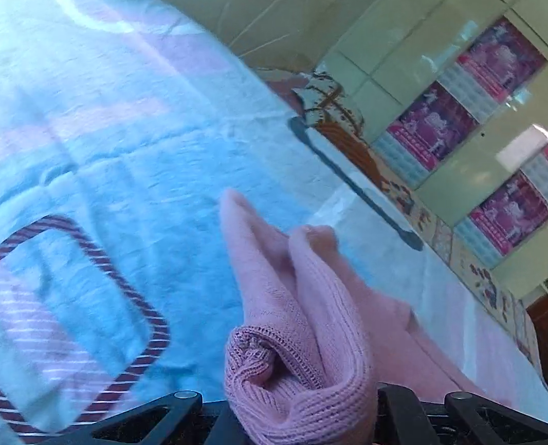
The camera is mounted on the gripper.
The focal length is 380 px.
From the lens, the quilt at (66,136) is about 9.2 inches away.
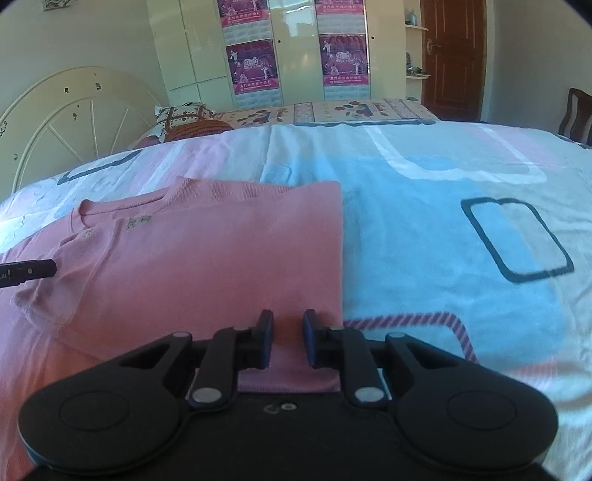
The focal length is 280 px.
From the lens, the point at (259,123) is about 56.2 inches away.
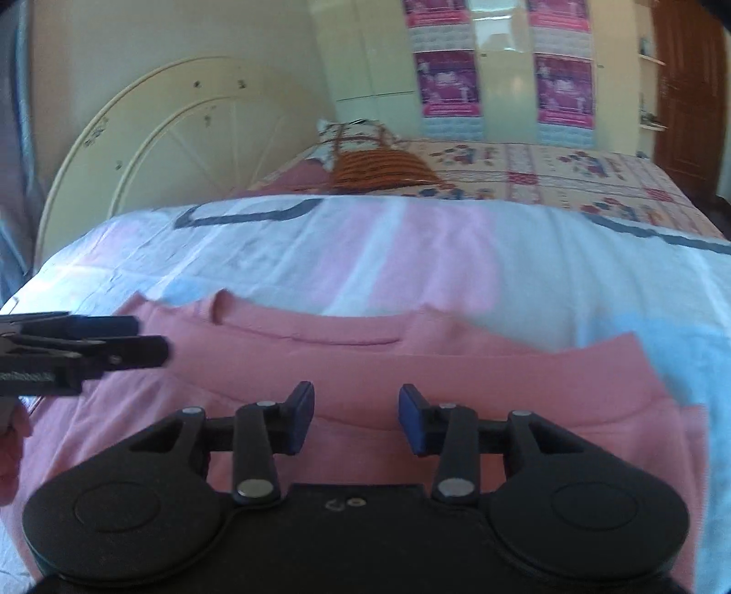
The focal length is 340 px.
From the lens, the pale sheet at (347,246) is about 12.8 inches away.
